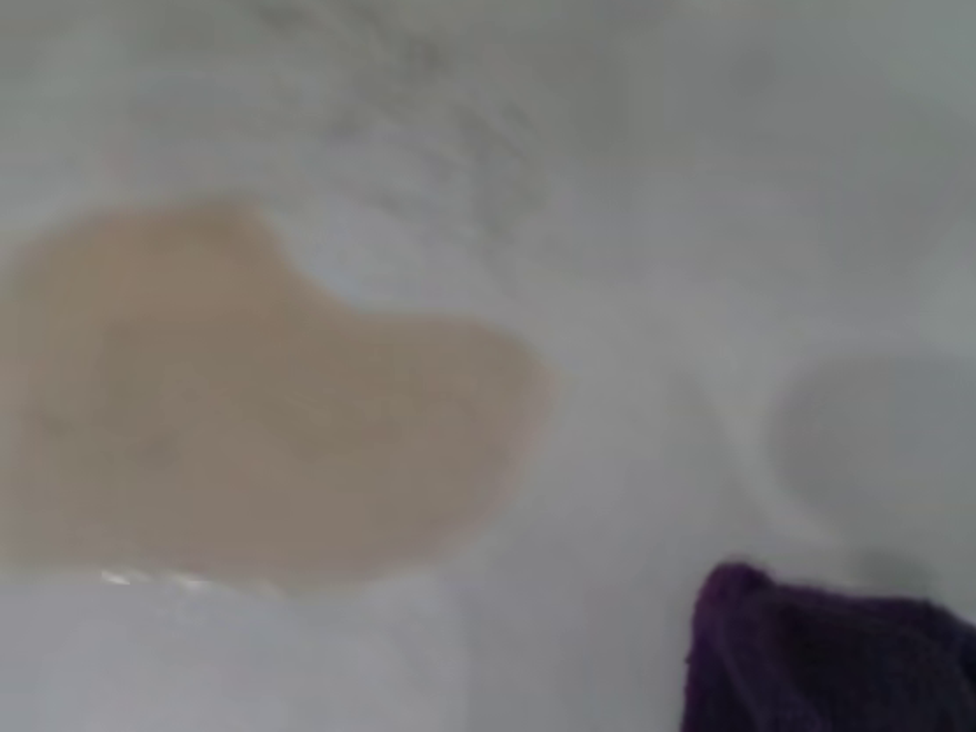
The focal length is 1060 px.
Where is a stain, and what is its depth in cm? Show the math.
Pixel: (237, 401)
Edge pixels: (252, 583), (277, 247)
Apparent size = √((277 − 252)² + (583 − 247)²) = 337 px
Real size ≈ 6.8 cm
Depth = focal length × real size ÷ apparent size = 1060 × 6.8 ÷ 337 = 21.4 cm
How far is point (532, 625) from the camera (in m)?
0.206
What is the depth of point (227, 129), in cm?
22.8
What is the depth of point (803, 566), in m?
0.213
